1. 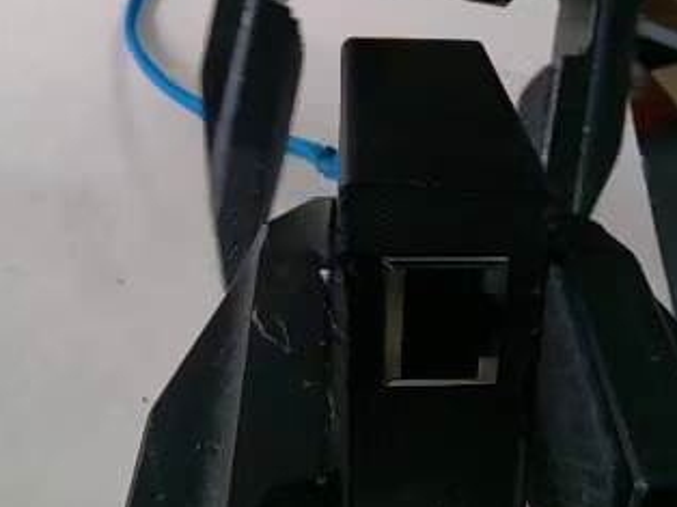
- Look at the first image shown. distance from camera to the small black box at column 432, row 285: 8.0 cm
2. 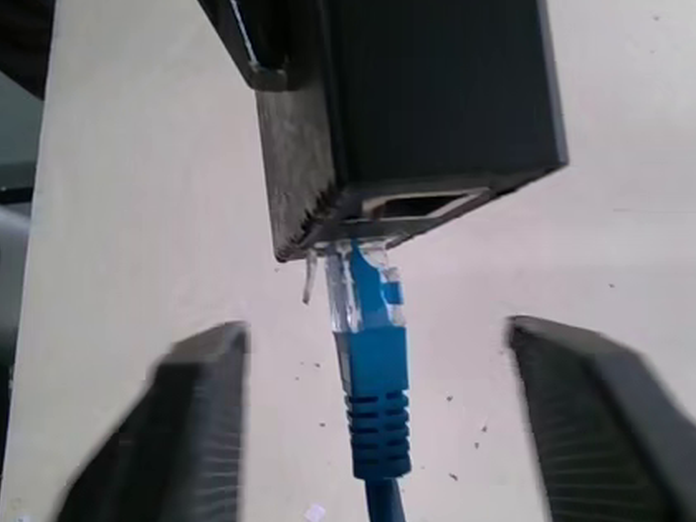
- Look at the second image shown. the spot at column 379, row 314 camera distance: 8.9 cm
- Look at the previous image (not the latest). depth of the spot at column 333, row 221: 8.5 cm
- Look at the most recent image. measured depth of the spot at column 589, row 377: 7.6 cm
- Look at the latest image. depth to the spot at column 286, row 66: 6.9 cm
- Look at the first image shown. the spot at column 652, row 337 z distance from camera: 7.1 cm
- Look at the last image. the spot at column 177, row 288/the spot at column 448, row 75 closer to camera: The spot at column 448, row 75
